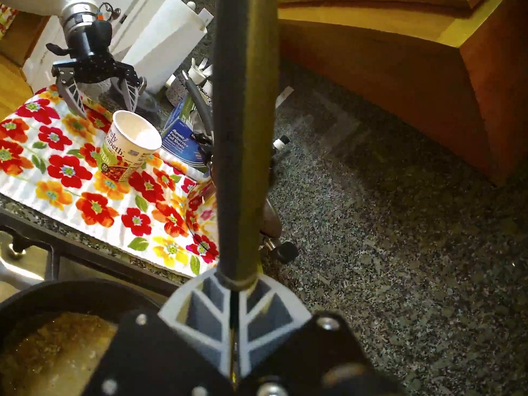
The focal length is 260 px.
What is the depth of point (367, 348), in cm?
39.8
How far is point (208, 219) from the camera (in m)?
0.48
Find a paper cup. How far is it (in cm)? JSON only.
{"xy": [131, 149], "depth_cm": 40.3}
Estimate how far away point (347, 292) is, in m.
0.48
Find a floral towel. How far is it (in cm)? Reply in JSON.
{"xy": [38, 157], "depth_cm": 34.8}
